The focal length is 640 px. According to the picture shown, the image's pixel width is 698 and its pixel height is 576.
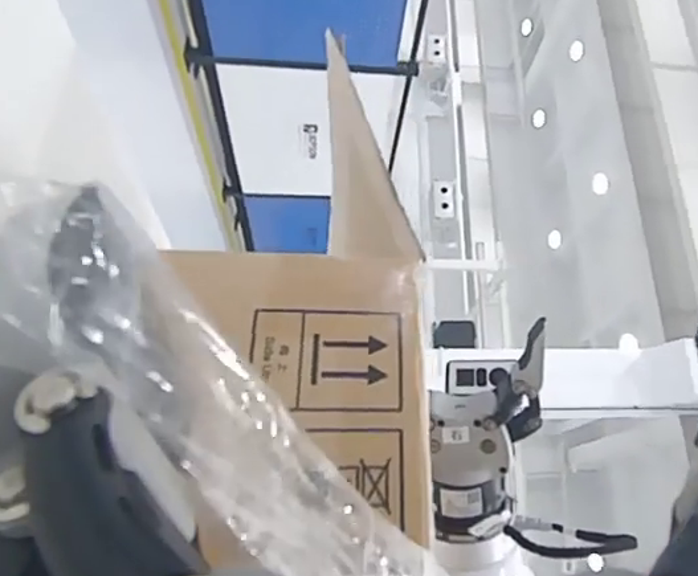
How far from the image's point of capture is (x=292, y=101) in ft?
11.262

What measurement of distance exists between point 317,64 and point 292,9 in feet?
1.212

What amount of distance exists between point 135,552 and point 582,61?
8.463 meters

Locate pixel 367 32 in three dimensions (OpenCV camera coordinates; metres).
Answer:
(0.081, -1.195, 2.858)

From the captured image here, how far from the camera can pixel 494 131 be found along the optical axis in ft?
25.563

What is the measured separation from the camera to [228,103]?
3486 millimetres

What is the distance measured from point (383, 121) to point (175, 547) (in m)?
3.578

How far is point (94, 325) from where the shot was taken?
0.098m

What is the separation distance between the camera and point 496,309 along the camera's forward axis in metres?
7.738

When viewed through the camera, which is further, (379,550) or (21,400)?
(379,550)

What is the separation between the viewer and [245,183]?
433.3 cm

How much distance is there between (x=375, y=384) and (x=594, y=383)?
278.29 inches

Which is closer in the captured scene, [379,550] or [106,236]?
[106,236]

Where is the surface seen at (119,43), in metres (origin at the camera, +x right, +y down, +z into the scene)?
(-0.816, -0.865, 2.229)

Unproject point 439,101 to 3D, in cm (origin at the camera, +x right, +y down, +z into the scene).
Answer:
(113.2, -235.2, 774.2)

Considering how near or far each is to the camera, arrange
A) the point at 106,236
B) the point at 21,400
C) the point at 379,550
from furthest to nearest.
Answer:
the point at 379,550, the point at 106,236, the point at 21,400

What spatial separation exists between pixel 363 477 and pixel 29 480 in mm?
126

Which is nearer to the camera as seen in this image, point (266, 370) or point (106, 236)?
point (106, 236)

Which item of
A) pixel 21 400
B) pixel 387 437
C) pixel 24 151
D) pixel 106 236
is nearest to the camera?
pixel 21 400

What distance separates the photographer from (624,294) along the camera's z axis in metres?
7.089

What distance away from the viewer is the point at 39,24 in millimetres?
267

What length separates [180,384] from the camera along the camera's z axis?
0.375 feet

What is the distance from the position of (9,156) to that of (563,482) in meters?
8.376
